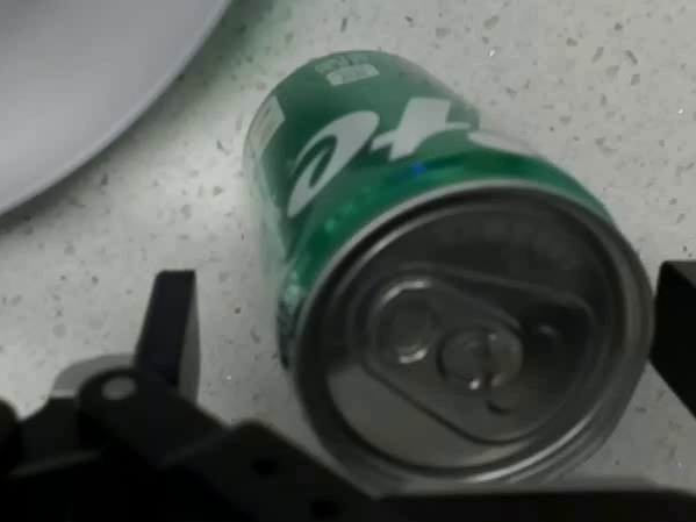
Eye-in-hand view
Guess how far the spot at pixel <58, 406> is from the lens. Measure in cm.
11.9
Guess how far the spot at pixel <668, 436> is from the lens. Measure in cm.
27.6
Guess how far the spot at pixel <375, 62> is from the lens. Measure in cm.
19.1
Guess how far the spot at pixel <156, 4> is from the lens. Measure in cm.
18.8
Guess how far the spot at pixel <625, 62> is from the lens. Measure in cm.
22.4
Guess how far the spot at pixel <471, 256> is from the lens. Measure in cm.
12.8
